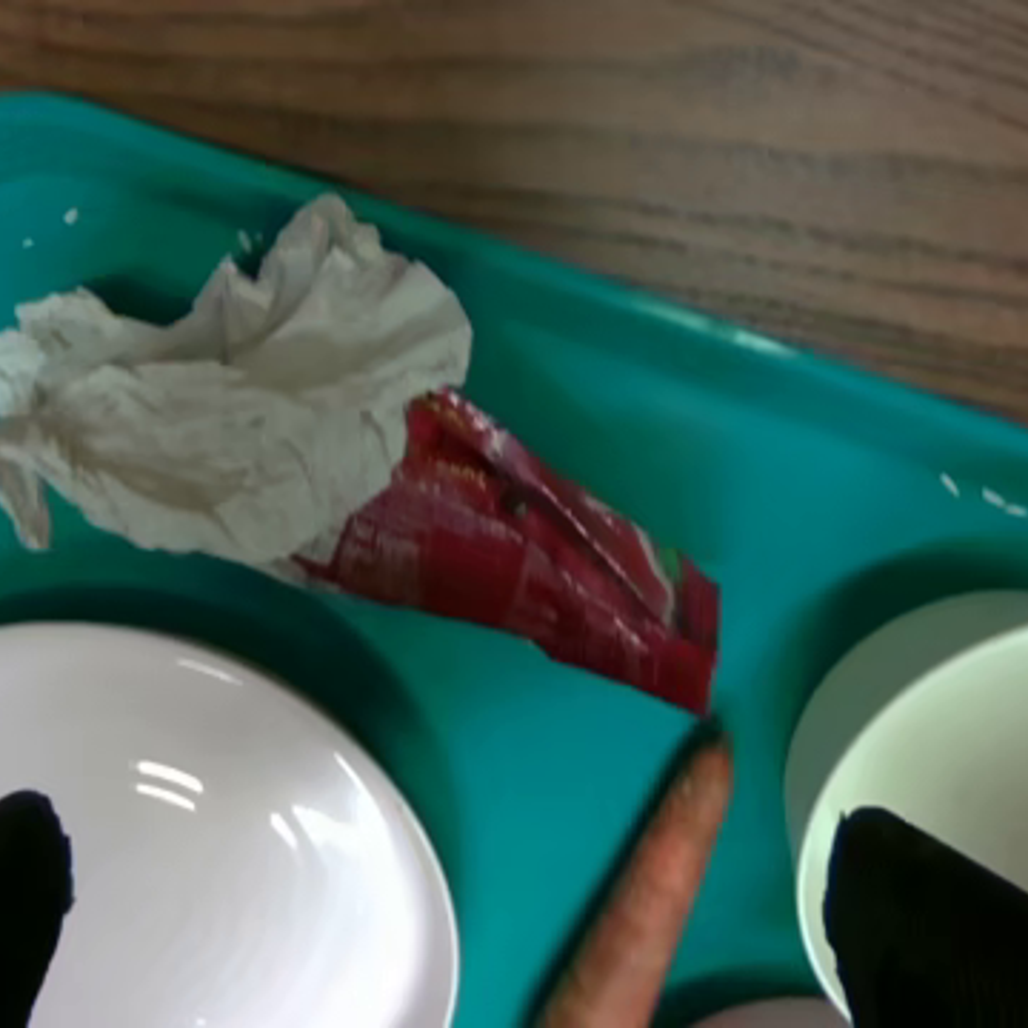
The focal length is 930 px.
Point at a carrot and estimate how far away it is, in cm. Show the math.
Location: (609, 986)
Edge pixels: (620, 877), (687, 914)
Span in pixels = √((687 − 620)² + (914 − 877)²) = 77 px
True span ≈ 1.9 cm
Distance = focal length × true span / span in pixels = 930 × 1.9 / 77 = 22.9 cm
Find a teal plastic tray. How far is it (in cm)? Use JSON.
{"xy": [852, 498], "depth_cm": 22.6}
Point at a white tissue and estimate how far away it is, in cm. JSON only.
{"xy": [209, 426], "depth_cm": 18.2}
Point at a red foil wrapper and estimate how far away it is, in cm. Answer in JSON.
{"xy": [484, 543], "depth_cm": 21.3}
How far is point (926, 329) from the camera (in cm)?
21.7
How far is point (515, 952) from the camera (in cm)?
26.3
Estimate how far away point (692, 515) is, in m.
0.228
